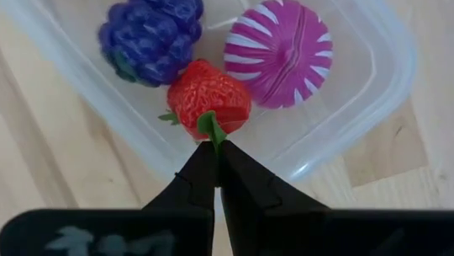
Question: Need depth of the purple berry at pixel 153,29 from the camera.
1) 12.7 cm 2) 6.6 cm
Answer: 1

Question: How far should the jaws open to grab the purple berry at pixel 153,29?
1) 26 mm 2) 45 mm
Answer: 2

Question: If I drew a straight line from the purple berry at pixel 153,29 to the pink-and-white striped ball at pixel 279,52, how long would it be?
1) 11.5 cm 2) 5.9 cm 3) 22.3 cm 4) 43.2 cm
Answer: 2

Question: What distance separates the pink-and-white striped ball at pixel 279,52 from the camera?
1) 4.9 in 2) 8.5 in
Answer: 1

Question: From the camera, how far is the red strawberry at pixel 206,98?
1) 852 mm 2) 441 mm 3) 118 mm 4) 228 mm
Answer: 3

